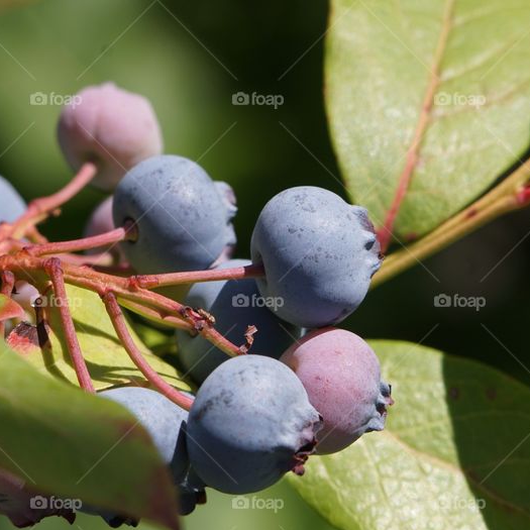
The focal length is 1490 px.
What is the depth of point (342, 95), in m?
0.183
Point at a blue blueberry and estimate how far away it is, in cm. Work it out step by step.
Location: (314, 255)
Edges: (299, 187), (330, 324)
Apparent size = sqrt((330 - 299)^2 + (324 - 187)^2) = 140 px
Physical size: about 1.3 cm
Depth = focal length * physical size / apparent size = 1490 * 1.3 / 140 = 13.8 cm
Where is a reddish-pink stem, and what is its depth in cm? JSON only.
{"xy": [118, 288], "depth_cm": 14.0}
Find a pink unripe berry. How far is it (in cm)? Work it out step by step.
Location: (340, 385)
Edges: (319, 329), (358, 437)
Apparent size = sqrt((358 - 319)^2 + (437 - 329)^2) = 115 px
Physical size: about 1.1 cm
Depth = focal length * physical size / apparent size = 1490 * 1.1 / 115 = 14.3 cm
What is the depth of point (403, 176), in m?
0.181
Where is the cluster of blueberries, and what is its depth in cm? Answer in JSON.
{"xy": [199, 233], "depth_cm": 15.2}
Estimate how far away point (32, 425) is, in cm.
11.1
